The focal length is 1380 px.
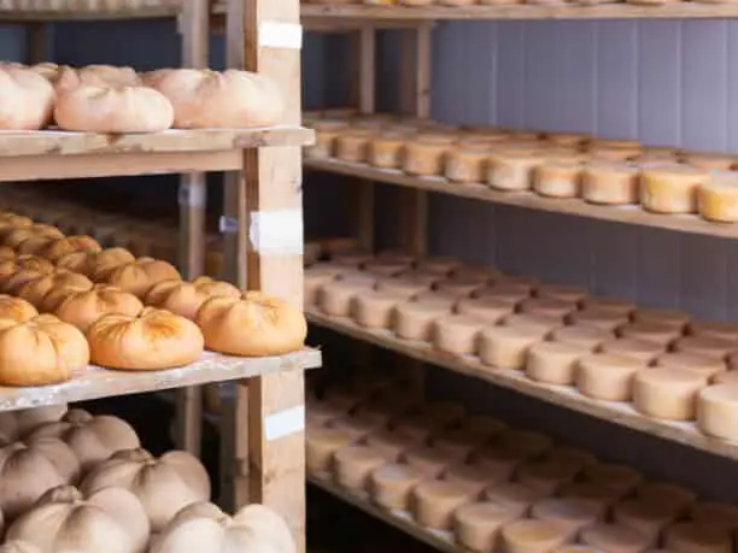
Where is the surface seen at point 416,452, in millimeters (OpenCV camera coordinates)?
(123, 457, 3595)

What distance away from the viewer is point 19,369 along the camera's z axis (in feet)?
6.52

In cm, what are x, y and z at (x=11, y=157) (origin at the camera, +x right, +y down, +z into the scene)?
(-55, -18, 209)

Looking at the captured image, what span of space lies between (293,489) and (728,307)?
1.56m

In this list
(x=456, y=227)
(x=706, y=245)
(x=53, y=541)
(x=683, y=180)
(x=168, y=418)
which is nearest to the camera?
(x=53, y=541)

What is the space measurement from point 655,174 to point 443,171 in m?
0.70

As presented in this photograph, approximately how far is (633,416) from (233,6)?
3.83ft

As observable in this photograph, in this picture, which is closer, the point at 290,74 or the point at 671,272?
the point at 290,74

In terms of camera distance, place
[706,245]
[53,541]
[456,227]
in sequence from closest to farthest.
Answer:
1. [53,541]
2. [706,245]
3. [456,227]

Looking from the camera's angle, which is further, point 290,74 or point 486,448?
point 486,448

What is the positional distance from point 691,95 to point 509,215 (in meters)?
0.79

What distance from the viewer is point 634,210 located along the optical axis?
9.75 ft

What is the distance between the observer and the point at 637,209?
9.79 ft

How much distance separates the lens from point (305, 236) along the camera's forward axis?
474cm

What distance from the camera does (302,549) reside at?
8.26 ft

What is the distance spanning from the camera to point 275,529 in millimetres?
2252

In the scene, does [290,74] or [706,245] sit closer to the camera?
[290,74]

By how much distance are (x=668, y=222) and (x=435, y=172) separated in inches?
30.4

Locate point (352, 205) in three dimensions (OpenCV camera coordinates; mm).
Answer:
(-55, -238, 4605)

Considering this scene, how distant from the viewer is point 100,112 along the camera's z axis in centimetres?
210

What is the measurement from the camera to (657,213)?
2.90m

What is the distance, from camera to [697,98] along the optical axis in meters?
3.58

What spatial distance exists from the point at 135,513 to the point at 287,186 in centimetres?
62
